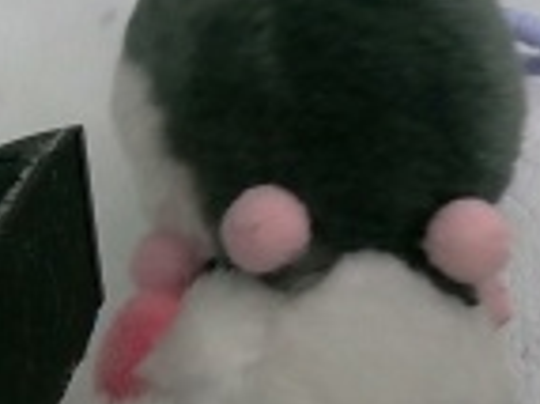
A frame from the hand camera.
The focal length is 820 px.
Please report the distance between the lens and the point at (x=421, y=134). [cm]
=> approx. 9.2 centimetres
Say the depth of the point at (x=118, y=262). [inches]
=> approx. 5.8 inches
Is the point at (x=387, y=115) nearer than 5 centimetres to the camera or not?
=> no
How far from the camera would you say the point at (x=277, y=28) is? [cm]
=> approx. 9.2 centimetres
